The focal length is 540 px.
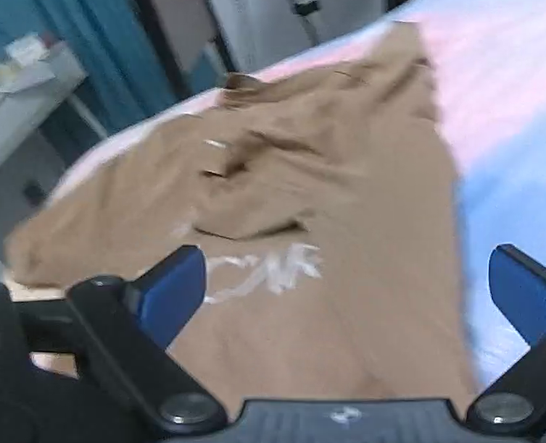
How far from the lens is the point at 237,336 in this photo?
37.1 cm

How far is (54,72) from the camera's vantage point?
1854 mm

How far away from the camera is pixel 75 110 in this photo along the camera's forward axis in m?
2.120

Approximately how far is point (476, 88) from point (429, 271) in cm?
22.0

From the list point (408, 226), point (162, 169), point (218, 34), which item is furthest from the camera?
point (218, 34)

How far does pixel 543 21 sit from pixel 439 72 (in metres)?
0.125

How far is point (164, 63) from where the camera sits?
1191 millimetres

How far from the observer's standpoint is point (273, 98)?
1.998ft

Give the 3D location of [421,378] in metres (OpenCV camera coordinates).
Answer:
(0.079, 0.089, 0.283)

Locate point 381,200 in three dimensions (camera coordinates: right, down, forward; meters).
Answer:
(0.080, -0.015, 0.394)

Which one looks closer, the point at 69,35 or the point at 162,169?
the point at 162,169

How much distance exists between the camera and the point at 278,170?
0.503 metres

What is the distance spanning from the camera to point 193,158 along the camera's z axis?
613 mm

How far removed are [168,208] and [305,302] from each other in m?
0.256

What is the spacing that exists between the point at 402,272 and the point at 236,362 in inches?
4.92

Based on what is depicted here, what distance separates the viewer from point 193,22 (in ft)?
4.284

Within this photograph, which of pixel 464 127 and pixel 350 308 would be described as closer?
pixel 350 308

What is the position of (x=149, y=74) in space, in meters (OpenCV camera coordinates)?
(-0.499, -0.561, 2.041)

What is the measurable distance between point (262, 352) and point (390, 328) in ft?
0.285

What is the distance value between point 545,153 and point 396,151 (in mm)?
120

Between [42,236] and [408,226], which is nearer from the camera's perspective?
[408,226]

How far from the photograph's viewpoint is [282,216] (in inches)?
17.72

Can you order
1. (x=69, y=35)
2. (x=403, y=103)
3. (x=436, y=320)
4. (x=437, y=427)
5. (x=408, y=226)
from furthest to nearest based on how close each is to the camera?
(x=69, y=35), (x=403, y=103), (x=408, y=226), (x=436, y=320), (x=437, y=427)
